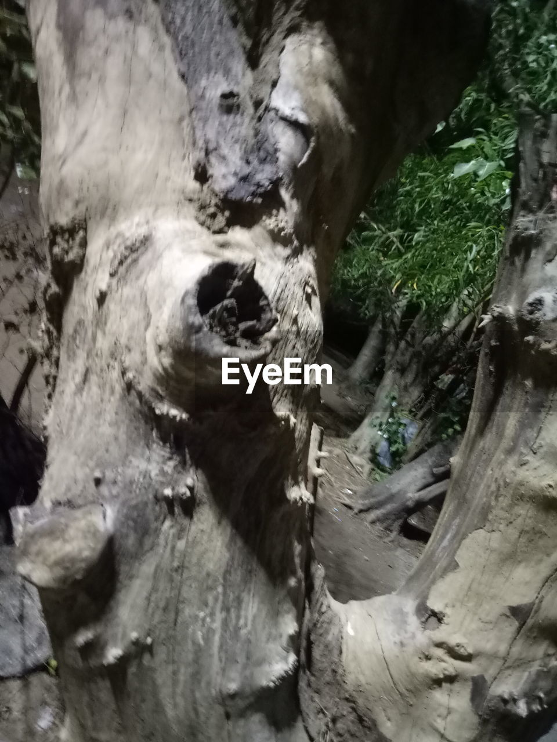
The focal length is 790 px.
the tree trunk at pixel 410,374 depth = 10.9 ft
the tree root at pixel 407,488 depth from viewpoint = 10.0 ft
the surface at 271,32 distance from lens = 4.9 ft
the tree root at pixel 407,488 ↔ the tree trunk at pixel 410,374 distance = 1.7 ft
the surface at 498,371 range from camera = 4.9 ft
